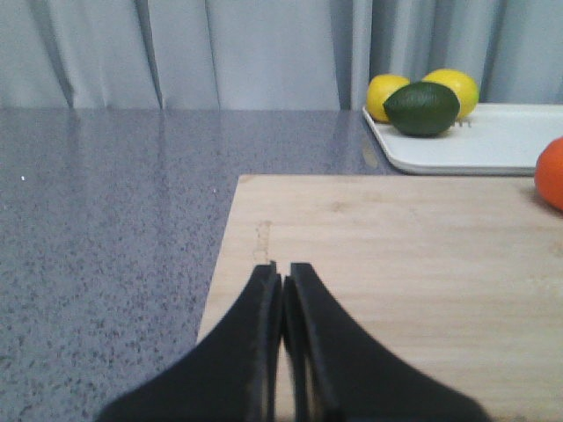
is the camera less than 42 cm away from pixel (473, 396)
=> Yes.
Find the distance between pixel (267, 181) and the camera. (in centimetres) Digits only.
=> 37.1
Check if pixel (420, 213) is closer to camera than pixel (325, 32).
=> Yes.
